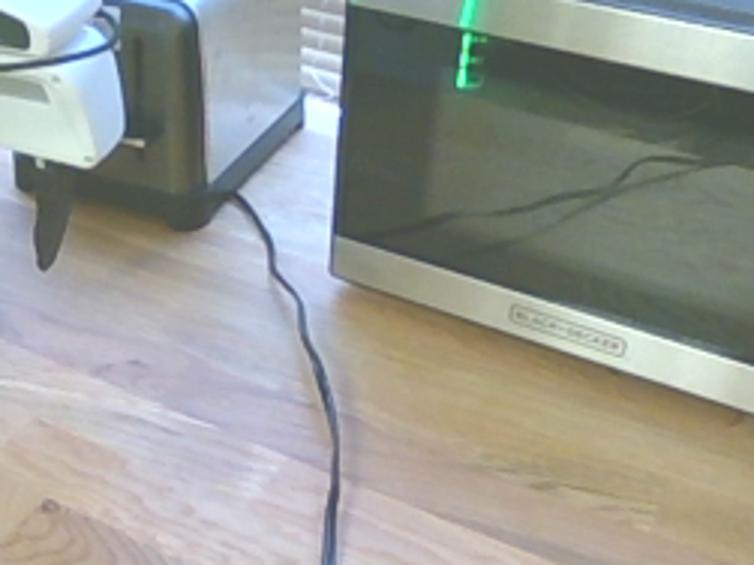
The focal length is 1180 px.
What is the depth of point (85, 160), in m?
0.682
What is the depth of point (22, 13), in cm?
62.8
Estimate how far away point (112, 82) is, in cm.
67.3
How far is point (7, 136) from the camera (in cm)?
69.8
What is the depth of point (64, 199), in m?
0.741
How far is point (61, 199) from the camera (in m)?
0.736
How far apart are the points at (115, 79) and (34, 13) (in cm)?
6.8
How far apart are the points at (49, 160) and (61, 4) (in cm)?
10.5
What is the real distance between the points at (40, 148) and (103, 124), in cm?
4.6
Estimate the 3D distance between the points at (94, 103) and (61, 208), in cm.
10.5
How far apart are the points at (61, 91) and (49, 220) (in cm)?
10.9
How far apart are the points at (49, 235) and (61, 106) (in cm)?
10.8
